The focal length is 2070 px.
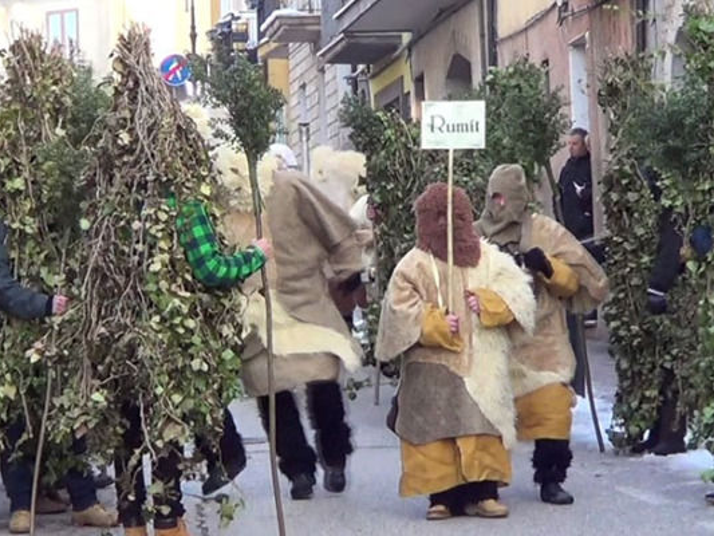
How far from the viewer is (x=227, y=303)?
8593mm

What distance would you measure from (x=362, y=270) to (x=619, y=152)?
1.87m

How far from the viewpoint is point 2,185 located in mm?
9755

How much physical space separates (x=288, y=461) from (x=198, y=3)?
56.5 meters

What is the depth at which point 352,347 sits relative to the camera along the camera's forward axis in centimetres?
1070

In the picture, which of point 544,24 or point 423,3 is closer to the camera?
point 544,24

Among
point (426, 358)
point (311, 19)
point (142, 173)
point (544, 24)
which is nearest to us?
point (142, 173)

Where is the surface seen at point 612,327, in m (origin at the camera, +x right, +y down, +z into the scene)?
(1.50, 0.35, 12.08)

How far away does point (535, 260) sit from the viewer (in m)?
10.5

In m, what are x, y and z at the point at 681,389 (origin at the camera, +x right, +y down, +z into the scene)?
(1.77, 0.66, 11.25)

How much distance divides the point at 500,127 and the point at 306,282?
8.80 feet

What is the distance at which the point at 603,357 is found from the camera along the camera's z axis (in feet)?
61.1

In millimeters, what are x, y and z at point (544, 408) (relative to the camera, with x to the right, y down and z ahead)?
(941, 702, 10364)

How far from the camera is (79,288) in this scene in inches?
336

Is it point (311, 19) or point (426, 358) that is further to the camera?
point (311, 19)

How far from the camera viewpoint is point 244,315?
9960 mm

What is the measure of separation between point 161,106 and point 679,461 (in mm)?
4640

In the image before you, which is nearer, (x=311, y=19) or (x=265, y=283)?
(x=265, y=283)

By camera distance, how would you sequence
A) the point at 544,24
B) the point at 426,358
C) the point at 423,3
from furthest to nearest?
the point at 423,3
the point at 544,24
the point at 426,358

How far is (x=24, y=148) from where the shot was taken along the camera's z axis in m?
9.83

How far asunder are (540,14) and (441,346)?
14.2 metres

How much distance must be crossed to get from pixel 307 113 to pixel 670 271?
30.9 meters

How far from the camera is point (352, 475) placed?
11845 millimetres
